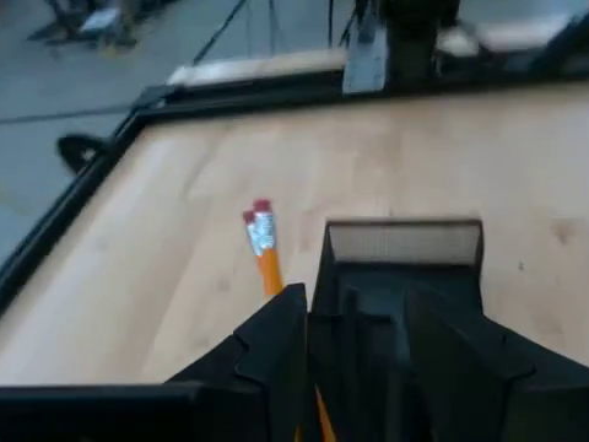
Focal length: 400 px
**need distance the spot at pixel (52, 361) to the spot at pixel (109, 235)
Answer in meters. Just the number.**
0.130

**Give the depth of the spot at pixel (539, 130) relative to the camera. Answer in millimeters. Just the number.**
366

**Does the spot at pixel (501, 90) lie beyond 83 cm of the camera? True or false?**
false

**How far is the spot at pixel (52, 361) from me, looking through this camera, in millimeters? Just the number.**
305

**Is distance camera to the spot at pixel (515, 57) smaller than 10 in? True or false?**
false

